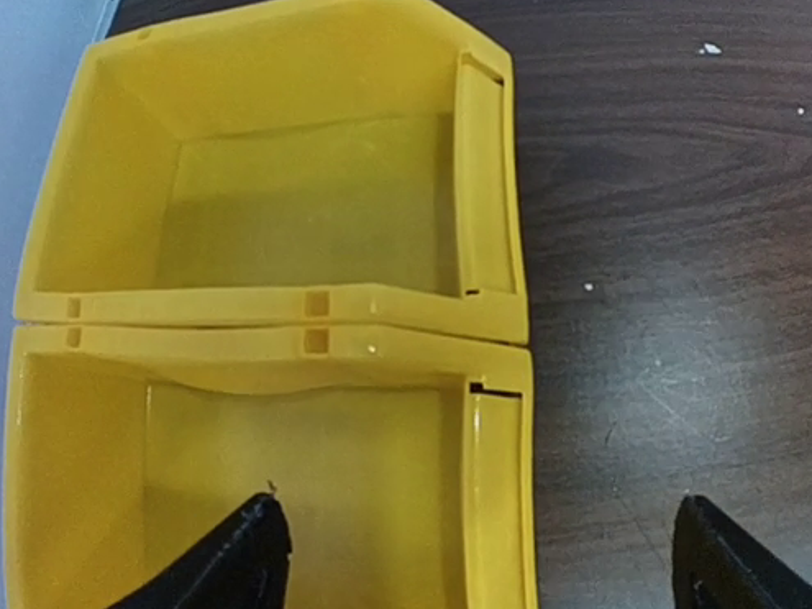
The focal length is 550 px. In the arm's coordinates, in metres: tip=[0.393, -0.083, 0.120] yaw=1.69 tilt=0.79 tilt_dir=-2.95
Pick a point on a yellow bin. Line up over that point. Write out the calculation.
Yellow bin: pixel (286, 161)
Spot straight below the gripper: (494, 498)
Error right in the image ≈ -0.099 m
Error up in the image ≈ 0.141 m
Image right, in the arm's axes = (cos(yaw), sin(yaw)) = (cos(1.69), sin(1.69)) = (-0.119, 0.993)
Image up, in the arm's axes = (-sin(yaw), cos(yaw)) = (-0.993, -0.119)
Move = error right × image right + error up × image up = -0.099 × (-0.119, 0.993) + 0.141 × (-0.993, -0.119) = (-0.128, -0.115) m
New position = tip + move = (0.393, -0.083) + (-0.128, -0.115) = (0.265, -0.198) m
Distance to move = √((-0.128)² + (-0.115)²) = 0.172 m
Lined up before moving (within 0.02 m)? 0.172 ≥ 0.02, so no
